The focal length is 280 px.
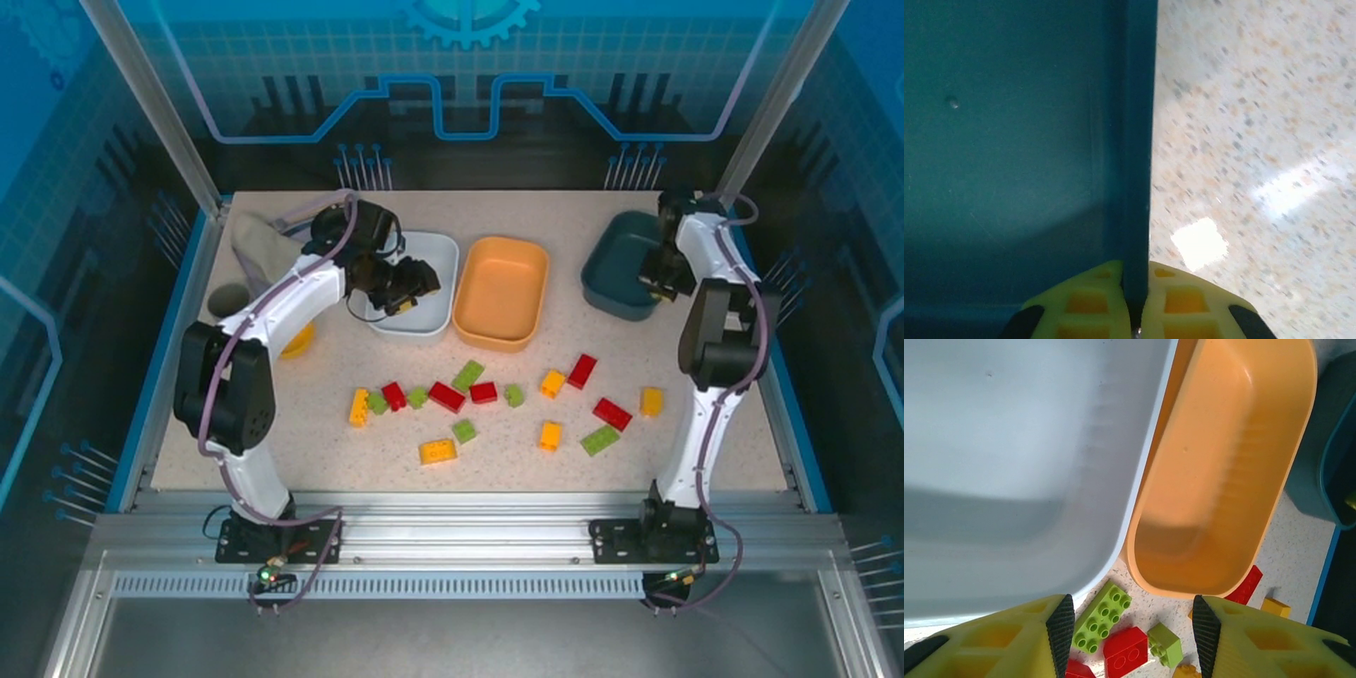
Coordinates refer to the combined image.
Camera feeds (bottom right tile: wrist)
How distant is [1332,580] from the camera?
62.4 centimetres

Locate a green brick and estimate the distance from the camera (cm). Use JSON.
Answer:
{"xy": [1101, 617], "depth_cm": 24.6}

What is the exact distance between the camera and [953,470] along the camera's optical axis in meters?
0.163

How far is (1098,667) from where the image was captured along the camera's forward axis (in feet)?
0.895

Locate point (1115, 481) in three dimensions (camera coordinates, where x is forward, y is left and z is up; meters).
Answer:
(0.168, 0.009, 0.016)

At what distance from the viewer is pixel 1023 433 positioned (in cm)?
18.0

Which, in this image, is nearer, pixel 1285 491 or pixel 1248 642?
pixel 1248 642

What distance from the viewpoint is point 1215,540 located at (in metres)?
0.289

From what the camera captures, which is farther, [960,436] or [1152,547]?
[1152,547]

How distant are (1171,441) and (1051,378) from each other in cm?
11.9

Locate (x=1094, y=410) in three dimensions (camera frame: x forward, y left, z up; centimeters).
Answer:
(18.7, 2.4, 6.6)

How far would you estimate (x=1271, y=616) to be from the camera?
73mm

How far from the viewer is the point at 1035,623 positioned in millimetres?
68

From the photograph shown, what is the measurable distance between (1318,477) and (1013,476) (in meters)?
0.323

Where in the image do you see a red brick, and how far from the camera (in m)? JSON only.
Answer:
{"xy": [1128, 650], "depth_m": 0.261}

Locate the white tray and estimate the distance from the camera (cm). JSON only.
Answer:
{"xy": [1011, 445], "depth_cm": 17.8}

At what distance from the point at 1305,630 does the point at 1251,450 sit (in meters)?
0.250

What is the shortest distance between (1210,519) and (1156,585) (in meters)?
0.127

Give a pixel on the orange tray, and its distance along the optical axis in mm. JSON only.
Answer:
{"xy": [1221, 466], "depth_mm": 293}

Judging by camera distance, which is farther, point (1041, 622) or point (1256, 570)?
point (1256, 570)

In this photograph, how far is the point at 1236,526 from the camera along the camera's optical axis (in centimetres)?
27.8
